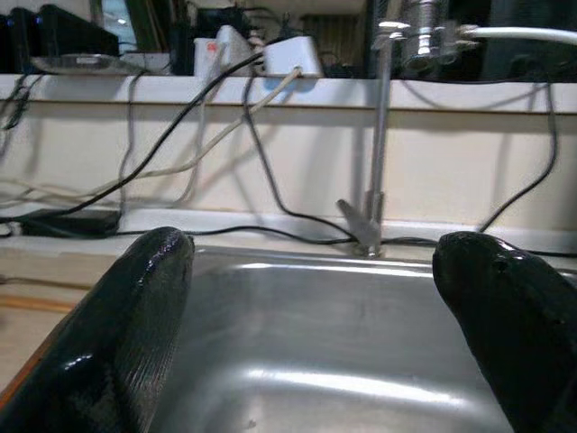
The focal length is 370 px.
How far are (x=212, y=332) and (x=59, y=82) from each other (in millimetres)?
436

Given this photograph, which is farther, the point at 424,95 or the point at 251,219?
the point at 251,219

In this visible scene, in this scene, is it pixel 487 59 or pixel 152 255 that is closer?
pixel 152 255

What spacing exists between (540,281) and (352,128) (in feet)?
1.594

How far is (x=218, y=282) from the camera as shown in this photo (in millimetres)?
467

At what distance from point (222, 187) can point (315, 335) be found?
267 millimetres

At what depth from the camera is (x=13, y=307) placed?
1.165 feet

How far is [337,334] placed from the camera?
486 millimetres

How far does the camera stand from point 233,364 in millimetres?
485

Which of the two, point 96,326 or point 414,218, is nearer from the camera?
point 96,326

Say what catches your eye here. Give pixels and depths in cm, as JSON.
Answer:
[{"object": "faucet", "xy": [379, 135], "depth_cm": 46.8}]

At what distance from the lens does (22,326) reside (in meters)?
0.326

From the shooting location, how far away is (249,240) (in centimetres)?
55.5

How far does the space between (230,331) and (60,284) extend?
0.210 m

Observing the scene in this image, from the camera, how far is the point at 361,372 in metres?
0.487

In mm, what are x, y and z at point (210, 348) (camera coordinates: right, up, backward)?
(-100, -178, -469)

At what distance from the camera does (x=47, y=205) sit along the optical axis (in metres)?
0.613

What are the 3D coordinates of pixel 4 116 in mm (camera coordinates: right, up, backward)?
(-462, 154, -590)
